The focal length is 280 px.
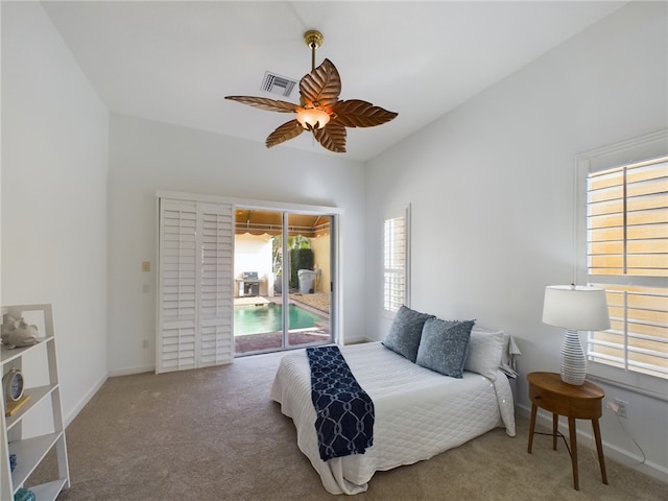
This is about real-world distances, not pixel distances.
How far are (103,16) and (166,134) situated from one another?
67.6 inches

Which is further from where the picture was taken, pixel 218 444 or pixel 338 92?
pixel 218 444

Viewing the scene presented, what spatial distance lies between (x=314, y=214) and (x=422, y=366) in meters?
2.91

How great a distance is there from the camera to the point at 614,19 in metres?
2.00

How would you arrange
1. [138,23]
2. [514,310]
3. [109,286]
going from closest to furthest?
[138,23] < [514,310] < [109,286]

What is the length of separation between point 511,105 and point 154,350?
4821mm

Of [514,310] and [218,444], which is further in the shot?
[514,310]

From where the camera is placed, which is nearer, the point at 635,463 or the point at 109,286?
the point at 635,463

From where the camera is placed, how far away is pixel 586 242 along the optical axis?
2.12 m

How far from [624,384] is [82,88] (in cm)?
507

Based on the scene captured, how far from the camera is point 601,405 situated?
1.92 metres

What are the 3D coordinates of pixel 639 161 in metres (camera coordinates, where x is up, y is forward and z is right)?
(0.59, 1.88, 2.01)

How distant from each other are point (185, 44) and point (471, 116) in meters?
2.81

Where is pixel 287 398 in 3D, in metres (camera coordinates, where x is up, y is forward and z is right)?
(-1.28, 2.47, -0.40)

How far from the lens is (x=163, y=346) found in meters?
3.52

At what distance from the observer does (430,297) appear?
11.7ft

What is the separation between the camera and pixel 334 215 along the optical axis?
15.8ft

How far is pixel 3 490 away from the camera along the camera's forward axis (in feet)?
3.95

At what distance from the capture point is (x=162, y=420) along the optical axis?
250 centimetres

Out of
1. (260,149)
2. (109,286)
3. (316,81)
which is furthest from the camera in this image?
(260,149)

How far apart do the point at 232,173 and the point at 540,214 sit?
3.68m

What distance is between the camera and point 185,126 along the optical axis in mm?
3783

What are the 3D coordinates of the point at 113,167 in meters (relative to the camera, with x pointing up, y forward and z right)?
(1.00, 3.42, -2.66)
